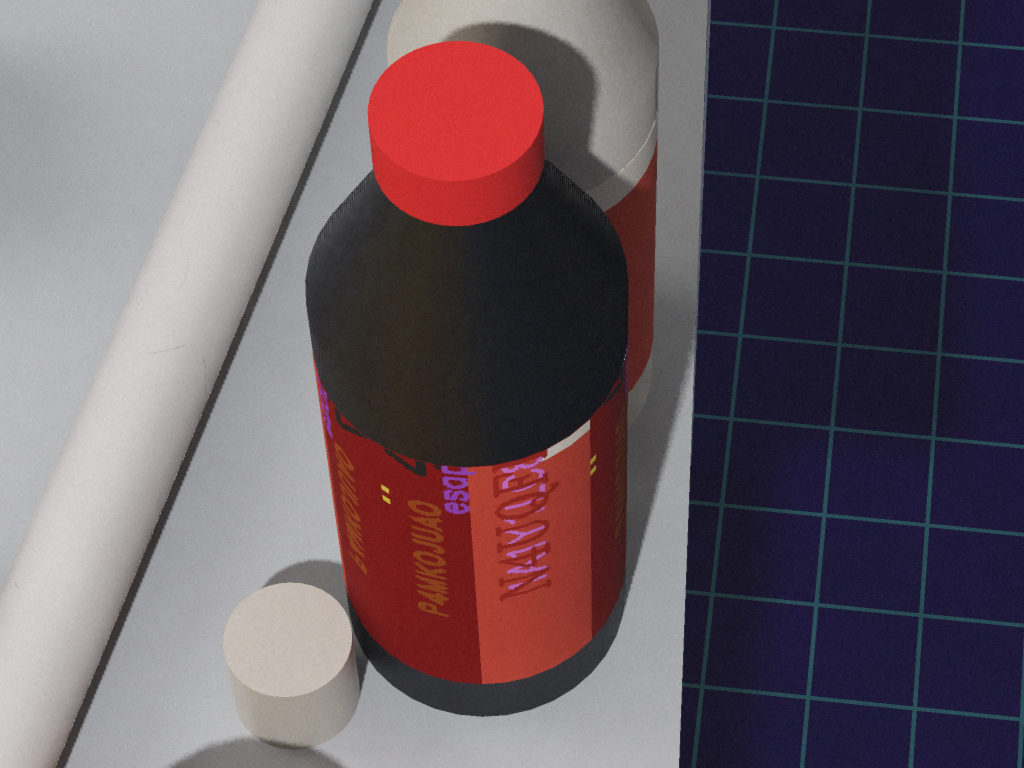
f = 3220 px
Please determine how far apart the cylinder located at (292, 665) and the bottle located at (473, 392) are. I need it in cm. 10.6
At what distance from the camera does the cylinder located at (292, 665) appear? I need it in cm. 65.5
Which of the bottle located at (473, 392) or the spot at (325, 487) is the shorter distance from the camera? bottle located at (473, 392)
